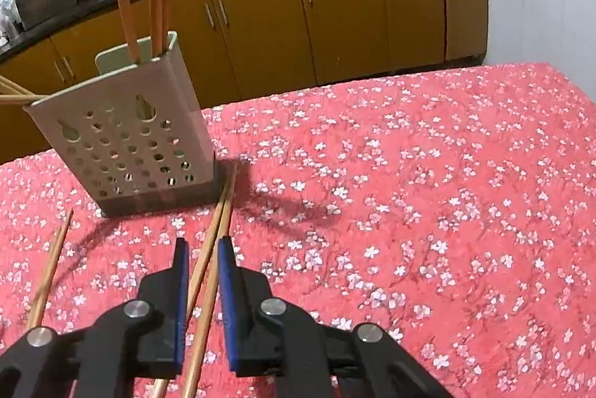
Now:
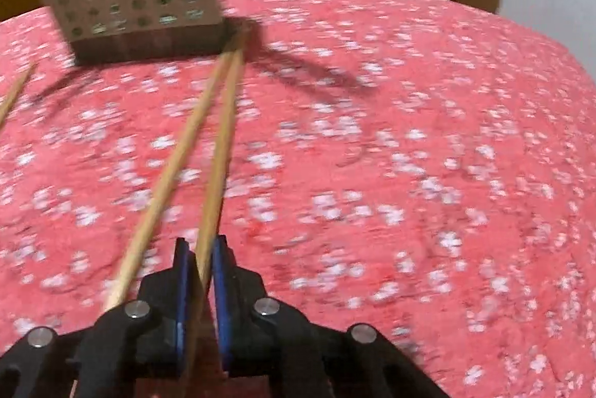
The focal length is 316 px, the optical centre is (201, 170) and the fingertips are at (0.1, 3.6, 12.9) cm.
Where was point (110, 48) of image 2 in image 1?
[130, 204]
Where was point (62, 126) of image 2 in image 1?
[103, 274]
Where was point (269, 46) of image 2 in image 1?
[254, 188]
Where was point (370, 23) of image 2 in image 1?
[342, 139]
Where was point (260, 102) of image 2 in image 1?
[246, 247]
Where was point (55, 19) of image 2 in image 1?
[82, 182]
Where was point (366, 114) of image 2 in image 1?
[330, 244]
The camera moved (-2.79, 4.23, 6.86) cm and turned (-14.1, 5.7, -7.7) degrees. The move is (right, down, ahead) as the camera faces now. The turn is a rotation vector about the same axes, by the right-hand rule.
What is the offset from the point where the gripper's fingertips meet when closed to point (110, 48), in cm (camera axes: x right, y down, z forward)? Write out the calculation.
Match in image 1: (130, 204)
Lens distortion: too large to triangulate
Depth by eye ≈ 22.3 cm
Right of the camera ≈ -6.9 cm
Down from the camera ≈ -9.4 cm
From the fingertips = (right, down, depth) − fingertips = (-6.9, -9.4, 22.3) − (0.1, 3.6, 12.9) = (-7.0, -13.0, 9.4) cm
Is that point where the fingertips would close? no
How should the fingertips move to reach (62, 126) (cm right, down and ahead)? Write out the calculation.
Match in image 1: (103, 274)
Lens distortion: too large to triangulate
Depth by eye ≈ 19.3 cm
Right of the camera ≈ -9.1 cm
Down from the camera ≈ -2.9 cm
From the fingertips = (right, down, depth) − fingertips = (-9.1, -2.9, 19.3) − (0.1, 3.6, 12.9) = (-9.2, -6.5, 6.4) cm
Is that point where the fingertips would close? no
